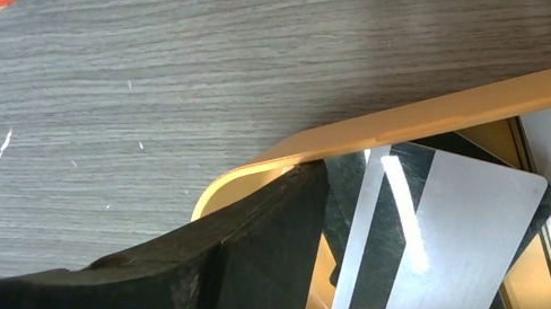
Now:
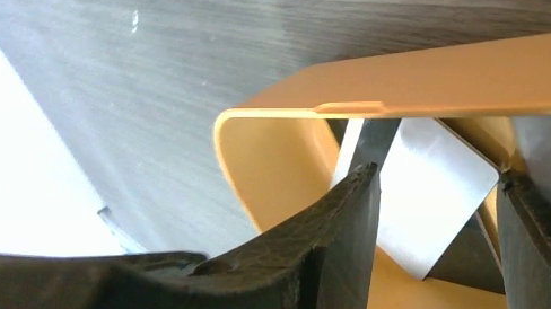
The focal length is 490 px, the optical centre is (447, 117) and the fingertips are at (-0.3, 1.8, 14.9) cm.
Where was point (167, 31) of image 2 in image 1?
[63, 149]
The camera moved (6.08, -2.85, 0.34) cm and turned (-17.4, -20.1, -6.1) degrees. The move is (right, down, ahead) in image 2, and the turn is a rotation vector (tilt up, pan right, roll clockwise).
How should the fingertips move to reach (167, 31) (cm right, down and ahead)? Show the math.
Same point in image 1: (63, 149)
Lens distortion: small
Corrected for the turn = (63, 149) rotated by (17.4, 20.1, 6.1) degrees = (287, -23)
Disparity in x = 287 - 167 = 120 px
Pixels from centre = 287 - 447 = -160 px
Depth = (focal length * move right - pixels from centre * move ahead) / disparity = (490 * 6.08 - (-160) * 0.34) / 120 = (2979.2 - (-54.4)) / 120 = 3033.6 / 120 = 25.3 cm
Right of the camera = (x - centre x) * depth / focal length = (167 - 447) * 25.3 / 490 = -14.5 cm
Down from the camera = (y - centre y) * depth / focal length = (31 - 117) * 25.3 / 490 = -4.4 cm
From the fingertips = (right, down, depth) - fingertips = (-14.5, -4.4, 25.3) - (-0.3, 1.8, 14.9) = (-14.2, -6.2, 10.4) cm
Between the fingers? no
